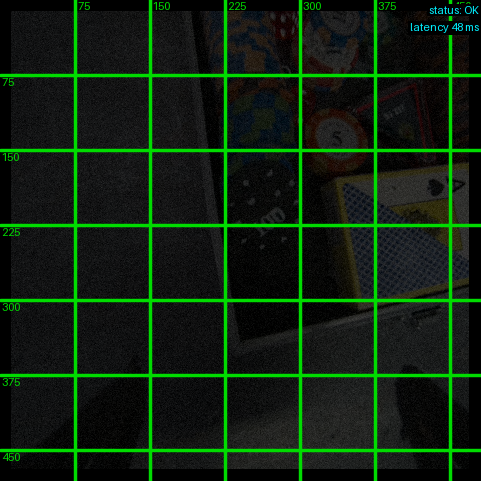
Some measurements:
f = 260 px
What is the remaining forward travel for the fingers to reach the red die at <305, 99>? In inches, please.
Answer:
4.1 in
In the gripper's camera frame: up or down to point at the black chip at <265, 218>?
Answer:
Up
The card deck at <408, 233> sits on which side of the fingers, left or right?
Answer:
Right
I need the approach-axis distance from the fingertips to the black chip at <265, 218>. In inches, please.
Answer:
2.2 in
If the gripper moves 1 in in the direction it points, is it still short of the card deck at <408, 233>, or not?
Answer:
Yes
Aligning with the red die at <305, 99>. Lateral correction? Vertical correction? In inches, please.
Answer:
Right by 0.9 in and up by 3.4 in
